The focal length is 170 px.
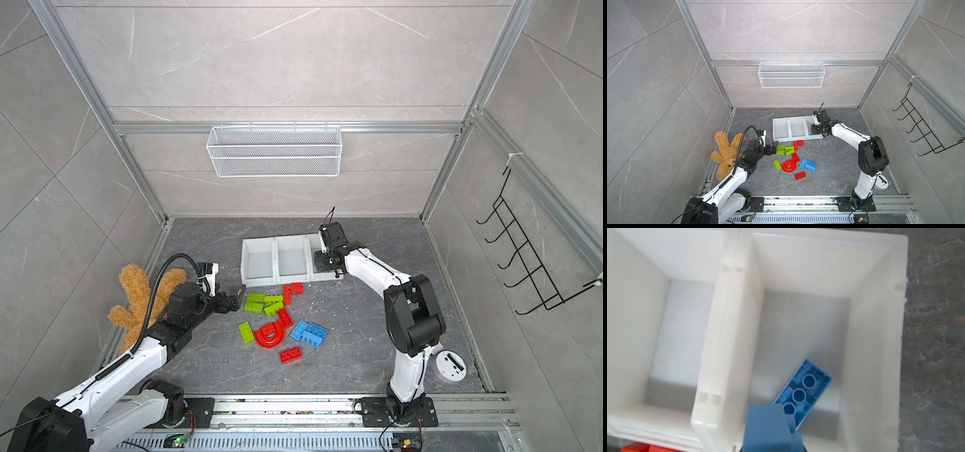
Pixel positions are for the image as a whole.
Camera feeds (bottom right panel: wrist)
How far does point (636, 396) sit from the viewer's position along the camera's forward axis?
17.1 cm

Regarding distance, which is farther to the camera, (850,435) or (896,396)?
(850,435)

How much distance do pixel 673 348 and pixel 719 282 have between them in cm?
11.9

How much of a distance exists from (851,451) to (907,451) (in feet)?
0.26

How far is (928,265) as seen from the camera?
21.1 cm

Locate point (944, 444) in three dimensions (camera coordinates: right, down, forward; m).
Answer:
(0.158, 0.097, 0.174)

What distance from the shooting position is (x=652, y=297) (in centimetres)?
18.4

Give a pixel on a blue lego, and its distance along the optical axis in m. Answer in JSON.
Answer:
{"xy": [764, 439], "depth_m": 0.077}

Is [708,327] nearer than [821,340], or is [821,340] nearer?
[708,327]

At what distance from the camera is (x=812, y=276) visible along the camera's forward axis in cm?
16.8

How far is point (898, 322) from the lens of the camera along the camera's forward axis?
0.12 meters

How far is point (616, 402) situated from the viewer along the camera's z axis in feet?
0.49

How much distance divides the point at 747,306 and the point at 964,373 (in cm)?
22.9

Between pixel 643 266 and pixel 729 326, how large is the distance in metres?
0.13

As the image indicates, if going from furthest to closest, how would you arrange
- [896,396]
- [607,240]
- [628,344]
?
[628,344], [607,240], [896,396]

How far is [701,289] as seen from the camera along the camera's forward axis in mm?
204

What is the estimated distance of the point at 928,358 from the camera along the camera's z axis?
0.624 ft

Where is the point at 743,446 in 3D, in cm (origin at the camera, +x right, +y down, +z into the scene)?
(-2.0, 4.6, 7.4)
